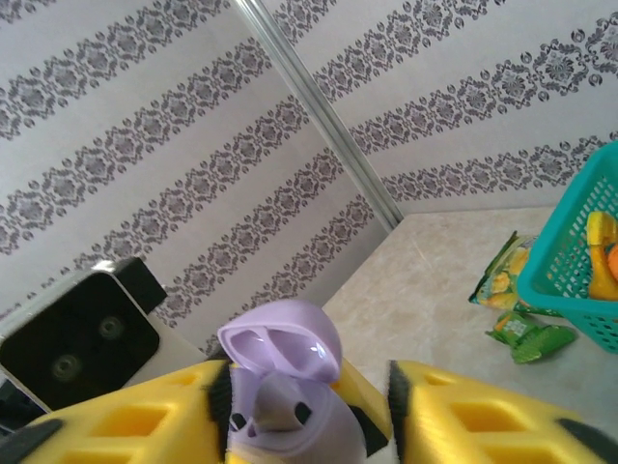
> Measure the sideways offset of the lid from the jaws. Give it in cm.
left: 0.6 centimeters
